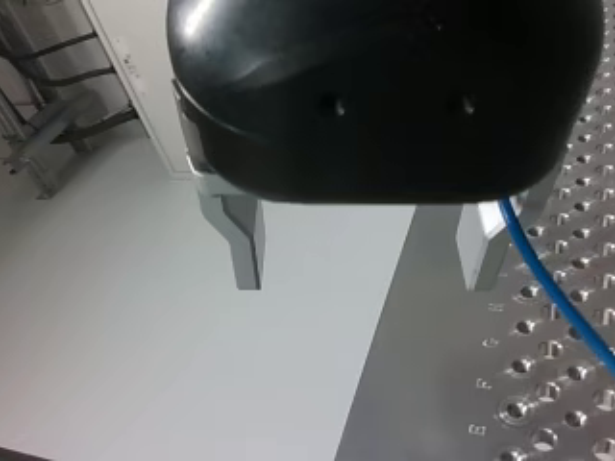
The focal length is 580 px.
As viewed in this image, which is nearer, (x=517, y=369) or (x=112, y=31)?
(x=517, y=369)

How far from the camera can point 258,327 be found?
120.5cm

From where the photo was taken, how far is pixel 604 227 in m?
0.272

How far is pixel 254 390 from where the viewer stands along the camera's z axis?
1.089 meters

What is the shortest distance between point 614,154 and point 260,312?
98.4 centimetres

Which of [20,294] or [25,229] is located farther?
[25,229]

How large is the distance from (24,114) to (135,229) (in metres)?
0.601

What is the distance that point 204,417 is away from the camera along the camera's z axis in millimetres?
1071

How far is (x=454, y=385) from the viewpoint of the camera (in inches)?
8.98

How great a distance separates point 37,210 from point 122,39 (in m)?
0.629

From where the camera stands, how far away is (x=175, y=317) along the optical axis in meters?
1.285

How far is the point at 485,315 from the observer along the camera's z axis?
25.0cm

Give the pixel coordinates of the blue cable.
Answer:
(581,333)

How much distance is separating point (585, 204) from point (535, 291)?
6.4 cm

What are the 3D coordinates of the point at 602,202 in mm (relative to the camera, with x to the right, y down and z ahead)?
(145, -14, 285)

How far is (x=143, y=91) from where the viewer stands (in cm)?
154.3

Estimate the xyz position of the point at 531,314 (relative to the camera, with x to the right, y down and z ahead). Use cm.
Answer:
(9.5, 3.5, 24.5)

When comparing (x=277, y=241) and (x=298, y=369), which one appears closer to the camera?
(x=298, y=369)
